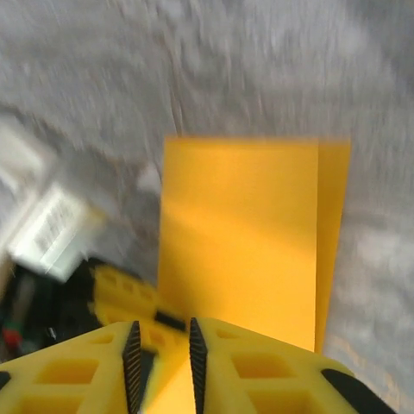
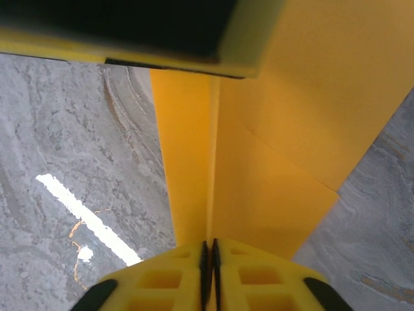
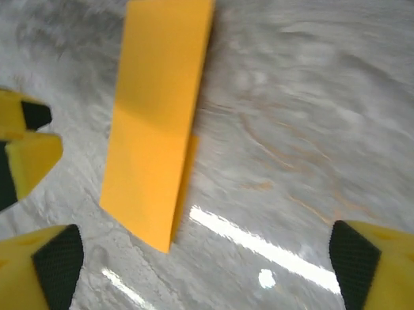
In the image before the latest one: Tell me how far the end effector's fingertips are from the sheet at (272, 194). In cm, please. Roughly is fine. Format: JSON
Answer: {"result_cm": 3}
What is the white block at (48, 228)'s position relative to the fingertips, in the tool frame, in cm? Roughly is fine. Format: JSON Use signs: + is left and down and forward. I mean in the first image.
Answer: {"left_cm": 4, "down_cm": -1, "forward_cm": 4}
